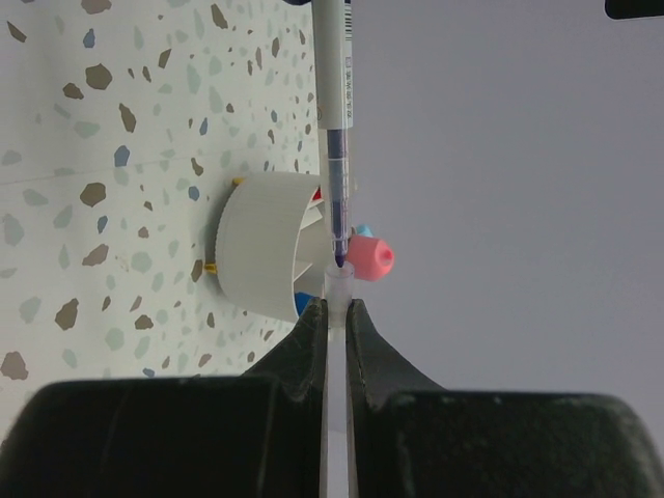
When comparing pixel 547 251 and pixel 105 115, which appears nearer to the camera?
pixel 105 115

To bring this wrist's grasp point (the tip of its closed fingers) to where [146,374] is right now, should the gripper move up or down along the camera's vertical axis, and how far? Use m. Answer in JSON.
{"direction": "down", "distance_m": 0.080}

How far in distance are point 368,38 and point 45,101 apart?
463mm

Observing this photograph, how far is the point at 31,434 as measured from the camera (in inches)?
1.25

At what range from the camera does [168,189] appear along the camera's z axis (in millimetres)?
321

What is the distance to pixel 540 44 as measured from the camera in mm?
508

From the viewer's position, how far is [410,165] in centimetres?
60.5

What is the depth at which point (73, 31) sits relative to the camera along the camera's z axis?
0.228 meters

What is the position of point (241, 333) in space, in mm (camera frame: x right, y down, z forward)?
(-115, 91, 473)

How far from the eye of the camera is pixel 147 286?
31.7cm

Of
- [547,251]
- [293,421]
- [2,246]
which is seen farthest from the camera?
[547,251]

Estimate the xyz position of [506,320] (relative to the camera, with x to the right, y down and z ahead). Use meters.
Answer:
(0.258, 0.100, 0.629)

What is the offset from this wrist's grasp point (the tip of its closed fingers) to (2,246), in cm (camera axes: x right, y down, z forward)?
(-17.6, -2.3, 6.2)

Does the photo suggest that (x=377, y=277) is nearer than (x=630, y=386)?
Yes

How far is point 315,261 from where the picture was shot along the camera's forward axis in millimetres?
379

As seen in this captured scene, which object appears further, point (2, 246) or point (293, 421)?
point (2, 246)

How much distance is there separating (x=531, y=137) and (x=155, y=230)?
47.9cm

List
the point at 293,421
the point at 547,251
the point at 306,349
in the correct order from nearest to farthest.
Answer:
the point at 293,421
the point at 306,349
the point at 547,251

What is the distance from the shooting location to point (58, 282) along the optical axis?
0.805ft

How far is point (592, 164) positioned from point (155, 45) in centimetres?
52.0

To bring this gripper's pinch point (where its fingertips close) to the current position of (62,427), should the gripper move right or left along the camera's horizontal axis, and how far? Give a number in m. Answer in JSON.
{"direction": "left", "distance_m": 0.021}

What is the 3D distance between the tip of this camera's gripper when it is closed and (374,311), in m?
0.564

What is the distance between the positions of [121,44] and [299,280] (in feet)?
0.757

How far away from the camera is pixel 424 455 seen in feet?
0.101

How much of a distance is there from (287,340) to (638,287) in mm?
609

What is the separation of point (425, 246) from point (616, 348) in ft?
1.010

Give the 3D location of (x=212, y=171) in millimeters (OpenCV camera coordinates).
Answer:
(-116, -76, 370)
